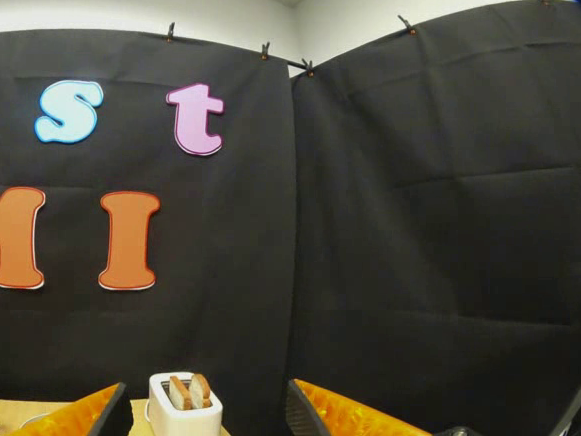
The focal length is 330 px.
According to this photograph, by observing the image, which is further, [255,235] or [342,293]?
[255,235]

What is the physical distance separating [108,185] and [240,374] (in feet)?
2.591

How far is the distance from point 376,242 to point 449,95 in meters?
0.518

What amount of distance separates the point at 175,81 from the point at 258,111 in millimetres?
319

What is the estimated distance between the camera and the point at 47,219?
24.87 inches

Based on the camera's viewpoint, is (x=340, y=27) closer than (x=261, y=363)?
No

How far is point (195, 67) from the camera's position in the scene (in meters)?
0.937

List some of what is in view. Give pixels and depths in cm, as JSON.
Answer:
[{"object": "toaster", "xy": [183, 418], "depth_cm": 45.8}]

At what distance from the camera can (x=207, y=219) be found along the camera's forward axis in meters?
0.914

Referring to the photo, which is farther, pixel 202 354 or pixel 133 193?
pixel 202 354

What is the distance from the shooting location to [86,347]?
0.666 m

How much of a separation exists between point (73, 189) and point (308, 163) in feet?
2.490

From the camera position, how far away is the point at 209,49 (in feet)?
3.207

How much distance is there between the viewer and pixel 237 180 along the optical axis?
0.988 m

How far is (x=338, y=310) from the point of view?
2.968 feet

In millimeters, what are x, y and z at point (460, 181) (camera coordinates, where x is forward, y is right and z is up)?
(718, 435, 109)

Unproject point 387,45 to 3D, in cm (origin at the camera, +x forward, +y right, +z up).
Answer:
(90.0, 37.2, 65.1)

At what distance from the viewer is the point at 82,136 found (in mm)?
702
